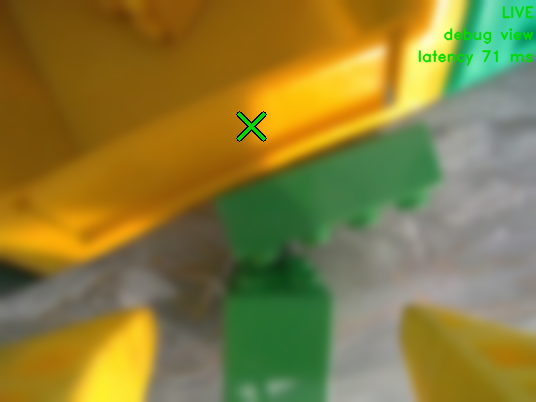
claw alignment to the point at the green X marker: Left by 6 millimetres and up by 54 millimetres
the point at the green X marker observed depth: 78 millimetres
